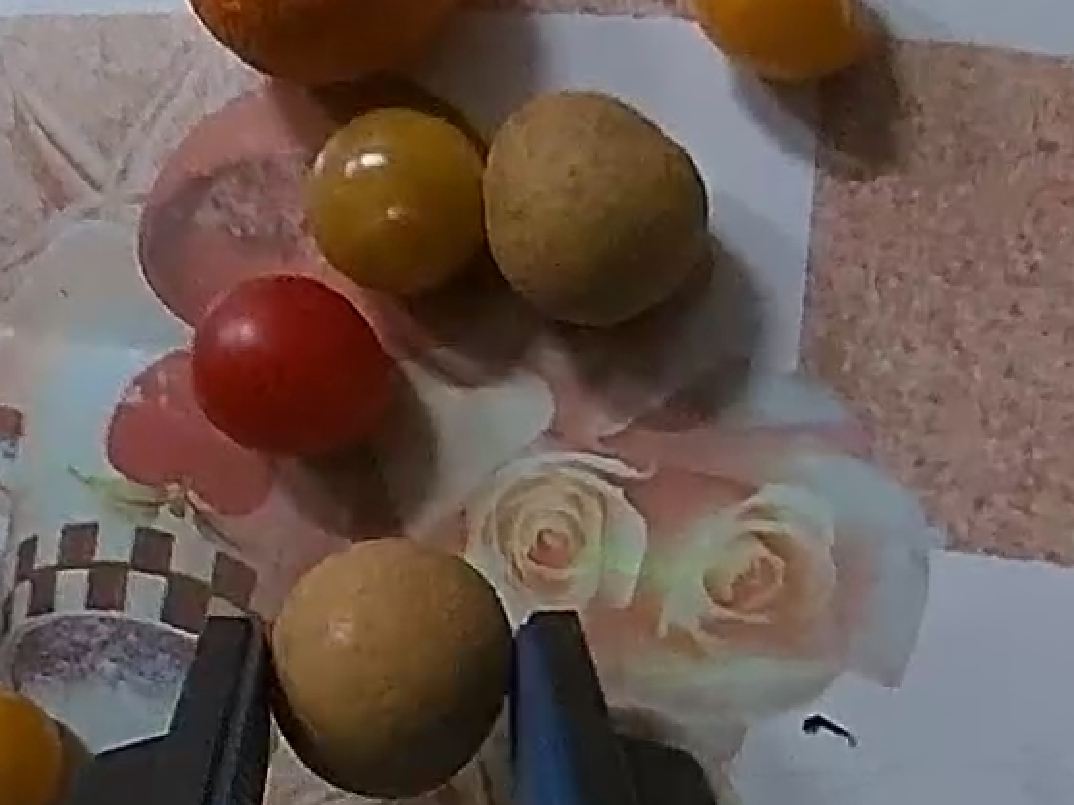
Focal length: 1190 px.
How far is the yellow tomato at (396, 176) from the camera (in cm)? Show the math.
Real size ≈ 2.3 cm
Opposite edges: (396, 107), (396, 302)
Size in pixels = 302 − 107 = 195 px
Distance from the camera = focal length × real size ÷ size in pixels = 1190 × 2.3 ÷ 195 = 14.0 cm
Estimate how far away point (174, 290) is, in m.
0.163
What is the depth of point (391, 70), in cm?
15.8
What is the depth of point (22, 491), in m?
0.166
